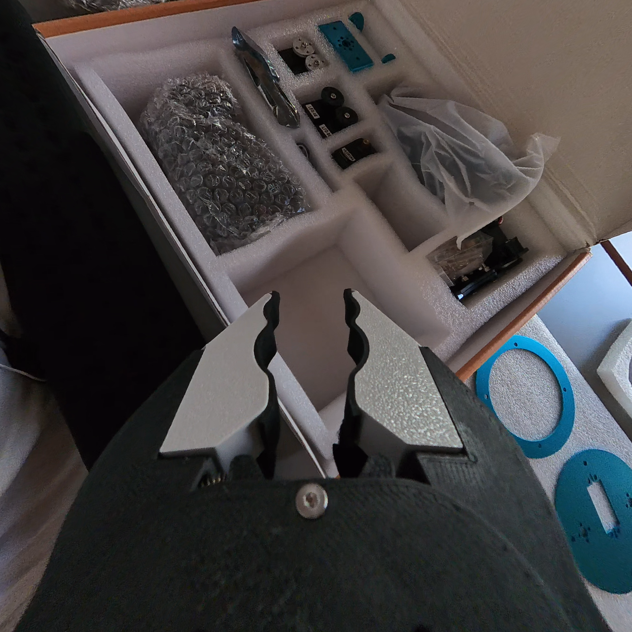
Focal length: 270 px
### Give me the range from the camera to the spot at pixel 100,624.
Around 3.7 centimetres.

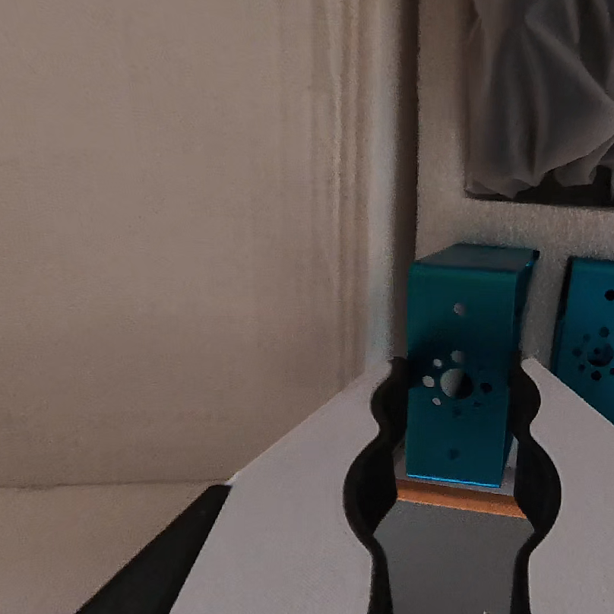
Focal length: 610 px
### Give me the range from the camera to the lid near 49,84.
Around 18.1 centimetres.

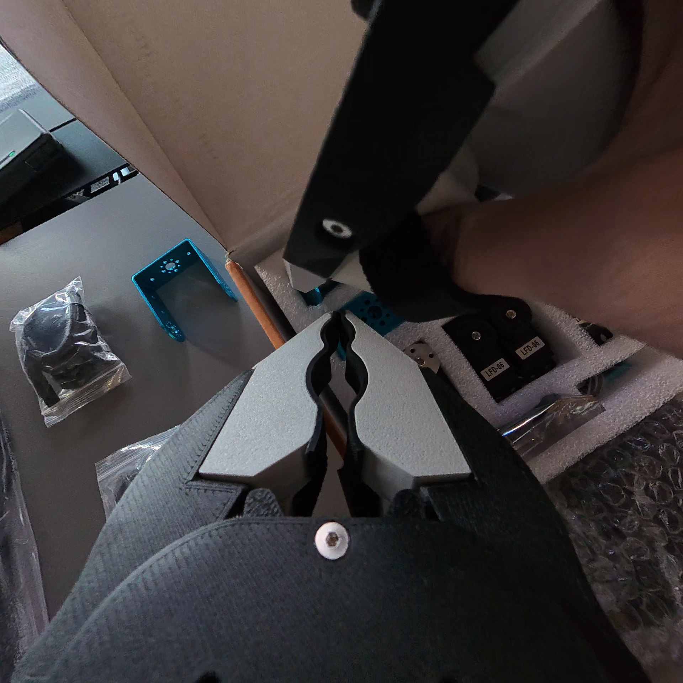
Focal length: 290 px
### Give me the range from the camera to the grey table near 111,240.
Around 27.0 centimetres.

